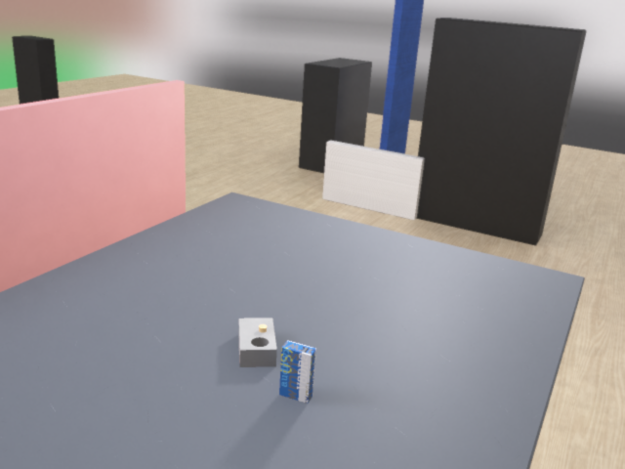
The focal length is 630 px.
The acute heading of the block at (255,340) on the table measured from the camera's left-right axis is 83 deg.
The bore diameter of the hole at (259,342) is 22 millimetres.
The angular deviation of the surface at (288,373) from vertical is 0 deg.
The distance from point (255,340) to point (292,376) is 96 millimetres.
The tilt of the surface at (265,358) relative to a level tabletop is 90 deg.
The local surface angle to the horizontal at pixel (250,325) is 0 deg.
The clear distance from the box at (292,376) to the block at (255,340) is 43 millimetres.
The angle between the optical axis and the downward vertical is 68 deg.
